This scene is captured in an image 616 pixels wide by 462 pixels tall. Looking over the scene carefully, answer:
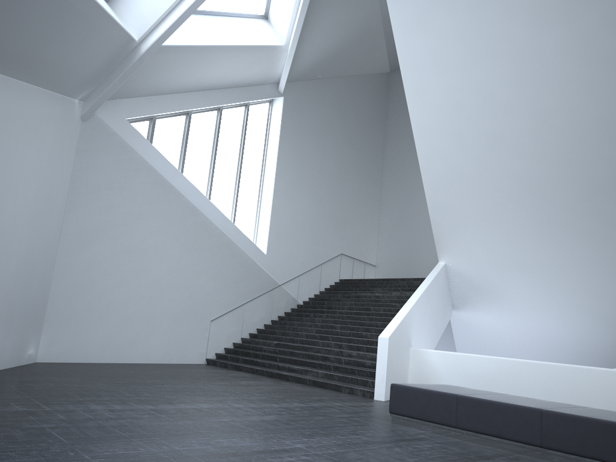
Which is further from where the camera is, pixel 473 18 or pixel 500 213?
pixel 500 213

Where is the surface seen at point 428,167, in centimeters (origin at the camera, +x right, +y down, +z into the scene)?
(317, -167, 1401)

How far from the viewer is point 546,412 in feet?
20.6

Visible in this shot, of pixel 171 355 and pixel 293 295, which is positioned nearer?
pixel 171 355

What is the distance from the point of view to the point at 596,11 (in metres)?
8.60

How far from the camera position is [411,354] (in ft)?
41.0

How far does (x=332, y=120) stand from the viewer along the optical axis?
22.4 meters

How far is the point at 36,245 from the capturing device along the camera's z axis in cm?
1065

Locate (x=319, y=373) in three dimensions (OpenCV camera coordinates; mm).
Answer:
(265, 3381, 12679)

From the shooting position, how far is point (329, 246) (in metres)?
22.0

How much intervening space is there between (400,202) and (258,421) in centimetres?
1935

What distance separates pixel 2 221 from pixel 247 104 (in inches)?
431

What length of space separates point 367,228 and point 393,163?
365 cm

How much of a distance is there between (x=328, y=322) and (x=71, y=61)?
34.6 feet

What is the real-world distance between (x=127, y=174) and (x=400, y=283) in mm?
10577

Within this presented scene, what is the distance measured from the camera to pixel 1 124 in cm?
842

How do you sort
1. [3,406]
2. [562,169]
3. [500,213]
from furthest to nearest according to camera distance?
[500,213] → [562,169] → [3,406]

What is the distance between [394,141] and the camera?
86.3 feet

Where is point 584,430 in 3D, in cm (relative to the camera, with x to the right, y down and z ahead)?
(308, 222, 595)

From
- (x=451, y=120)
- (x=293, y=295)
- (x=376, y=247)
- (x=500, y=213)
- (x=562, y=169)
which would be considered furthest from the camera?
(x=376, y=247)

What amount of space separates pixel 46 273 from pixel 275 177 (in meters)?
9.23

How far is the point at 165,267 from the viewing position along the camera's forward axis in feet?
48.0

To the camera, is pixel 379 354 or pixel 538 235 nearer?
pixel 379 354
